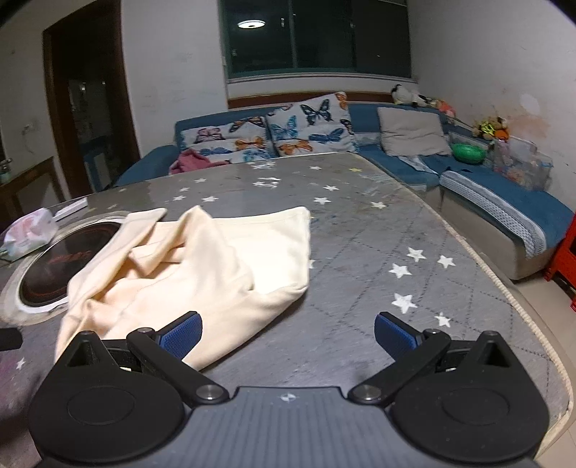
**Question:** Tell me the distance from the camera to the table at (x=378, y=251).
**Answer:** 0.29 metres

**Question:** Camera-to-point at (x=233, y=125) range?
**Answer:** 1.69 metres

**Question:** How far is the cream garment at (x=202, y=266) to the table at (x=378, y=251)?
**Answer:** 0.19 metres

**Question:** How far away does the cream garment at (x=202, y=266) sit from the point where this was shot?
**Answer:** 0.25 metres

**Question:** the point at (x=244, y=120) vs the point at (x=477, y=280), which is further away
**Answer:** the point at (x=244, y=120)

